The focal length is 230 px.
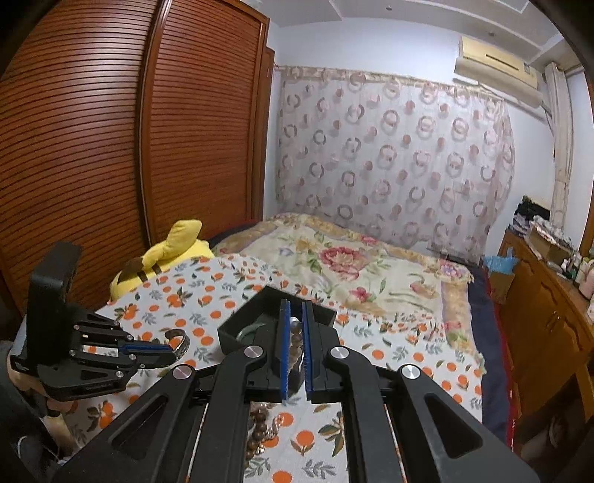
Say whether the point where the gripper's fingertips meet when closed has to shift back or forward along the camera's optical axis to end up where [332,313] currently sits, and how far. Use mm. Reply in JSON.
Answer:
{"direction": "forward", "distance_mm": 209}

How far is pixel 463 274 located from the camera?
1089 mm

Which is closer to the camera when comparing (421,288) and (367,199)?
(421,288)

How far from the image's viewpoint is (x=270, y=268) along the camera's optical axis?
33.67 inches

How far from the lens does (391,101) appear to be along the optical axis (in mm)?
1555

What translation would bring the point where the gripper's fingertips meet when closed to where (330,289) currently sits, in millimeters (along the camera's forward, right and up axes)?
(800, 144, -125)

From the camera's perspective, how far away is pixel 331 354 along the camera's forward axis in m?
0.076

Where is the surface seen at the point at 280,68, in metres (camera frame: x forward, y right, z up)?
(1.819, -0.157, 1.901)

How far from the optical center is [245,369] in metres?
0.070

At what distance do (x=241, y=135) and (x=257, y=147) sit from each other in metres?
0.158

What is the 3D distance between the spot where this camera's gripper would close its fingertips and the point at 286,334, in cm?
3.8

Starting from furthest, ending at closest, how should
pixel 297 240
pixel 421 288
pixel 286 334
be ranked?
1. pixel 297 240
2. pixel 421 288
3. pixel 286 334

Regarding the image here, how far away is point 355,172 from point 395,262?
1095 millimetres

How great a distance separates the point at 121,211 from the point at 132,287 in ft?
1.259

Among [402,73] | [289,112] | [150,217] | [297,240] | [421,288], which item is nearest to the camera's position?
[150,217]

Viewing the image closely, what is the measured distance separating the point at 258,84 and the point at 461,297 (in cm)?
160.8

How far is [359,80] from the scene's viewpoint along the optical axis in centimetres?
158.7

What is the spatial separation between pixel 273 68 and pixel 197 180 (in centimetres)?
175.1

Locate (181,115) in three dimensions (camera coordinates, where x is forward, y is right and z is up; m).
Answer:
(0.767, -0.493, 0.582)

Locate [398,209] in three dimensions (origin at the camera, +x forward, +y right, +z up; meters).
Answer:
(1.910, 0.932, 0.376)

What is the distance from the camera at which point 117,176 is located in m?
0.641

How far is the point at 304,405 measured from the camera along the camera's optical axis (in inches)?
9.74

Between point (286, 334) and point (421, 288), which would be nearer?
point (286, 334)

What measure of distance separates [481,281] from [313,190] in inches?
67.13

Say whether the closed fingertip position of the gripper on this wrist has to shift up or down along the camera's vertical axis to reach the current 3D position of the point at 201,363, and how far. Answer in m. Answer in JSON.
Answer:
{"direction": "down", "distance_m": 0.129}

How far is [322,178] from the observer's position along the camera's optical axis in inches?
84.09
